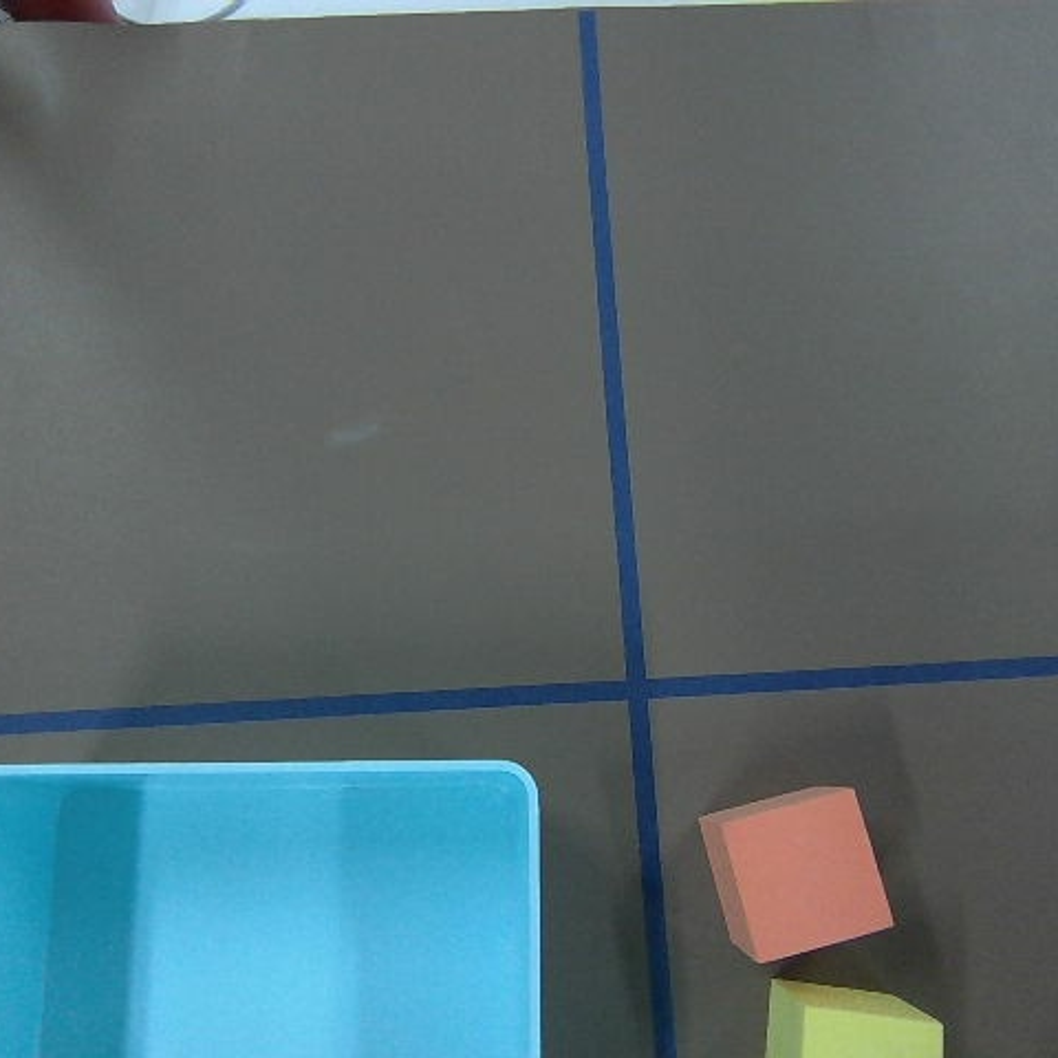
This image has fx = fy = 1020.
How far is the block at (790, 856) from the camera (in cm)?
42.4
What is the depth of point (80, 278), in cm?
56.8
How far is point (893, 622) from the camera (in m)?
0.536
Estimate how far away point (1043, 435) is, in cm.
56.0
